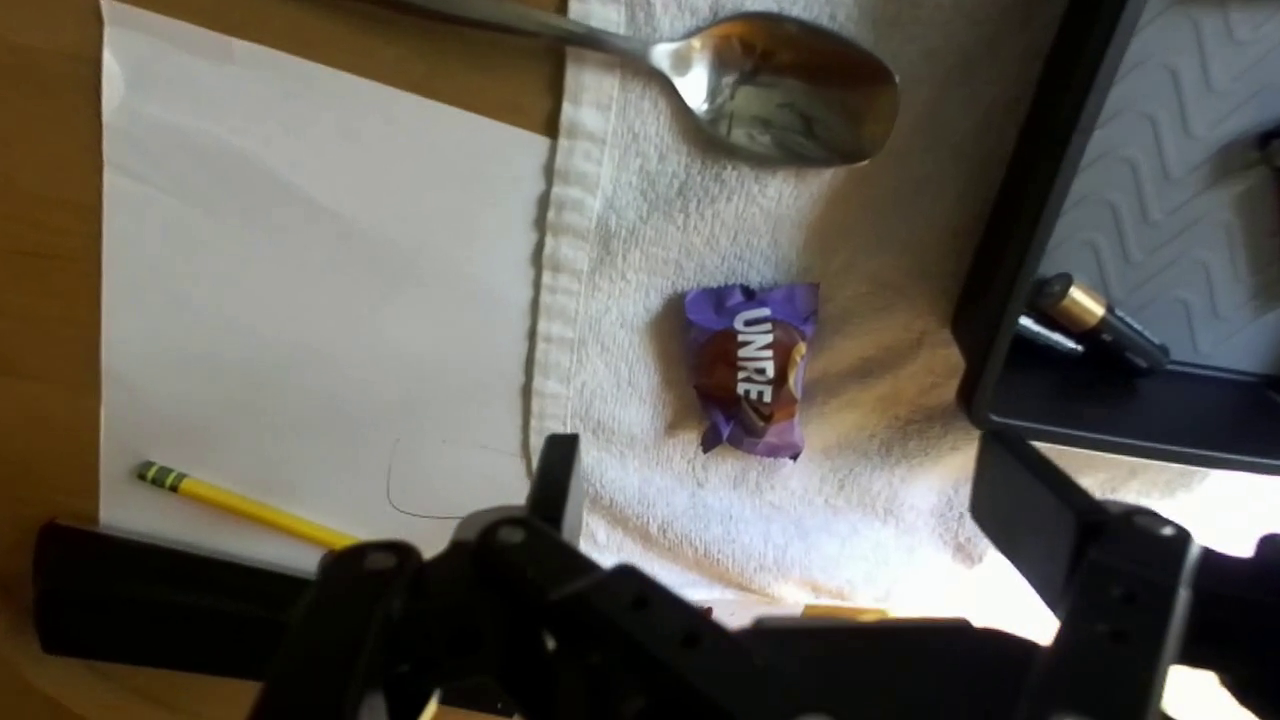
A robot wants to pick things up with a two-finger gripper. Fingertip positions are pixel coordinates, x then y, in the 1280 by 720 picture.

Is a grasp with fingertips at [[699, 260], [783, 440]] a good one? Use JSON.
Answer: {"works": false, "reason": "slips"}

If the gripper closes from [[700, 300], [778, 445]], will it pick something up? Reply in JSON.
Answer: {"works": false, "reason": "too_narrow"}

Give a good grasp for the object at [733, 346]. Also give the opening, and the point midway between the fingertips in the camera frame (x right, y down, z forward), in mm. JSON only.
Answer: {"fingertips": [[652, 366], [824, 374]], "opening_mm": 59, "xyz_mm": [32, 2, 251]}

